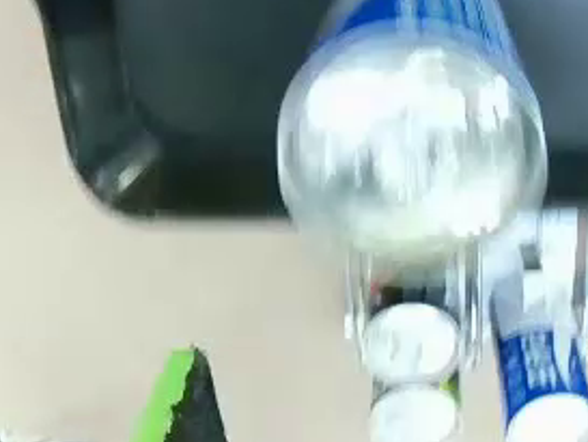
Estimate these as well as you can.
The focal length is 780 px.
How far away from the viewer does the point at (220, 352) sit?
1: 166 mm
2: 310 mm
3: 1086 mm
4: 580 mm
Answer:
4
Is it the case that the point at (326, 320) is closer to the camera than the point at (431, 318)?
1: Yes
2: No
Answer:
2
Give the 3D distance separating the point at (326, 320) and the point at (220, 277).
1: 175 mm
2: 383 mm
3: 80 mm
4: 37 mm
Answer:
3
So how far away from us is the point at (406, 417) in this picture?
1: 220 mm
2: 113 mm
3: 425 mm
Answer:
3
is the point at (408, 298) closer than 300 mm to the camera
1: No
2: Yes
Answer:
1
